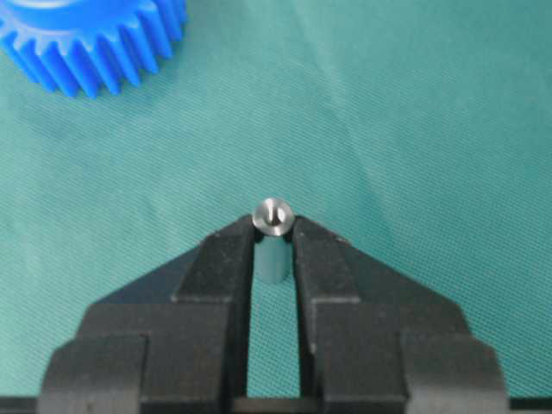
The photo places the spot at pixel (145, 240) at a depth of 0.210 m.
From the camera's viewpoint, the closer of the spot at pixel (101, 172) and the spot at pixel (224, 296) is the spot at pixel (224, 296).
When the spot at pixel (355, 314) and the spot at pixel (517, 234) are compared by distance to the camera, the closer is the spot at pixel (355, 314).
As the crow flies, the spot at pixel (271, 94) to the spot at pixel (355, 314) is 0.153 m.
The camera's distance to the spot at pixel (353, 222) comes out to 0.207 m.
The camera's distance to the spot at pixel (271, 94) comes out to 0.230 m.
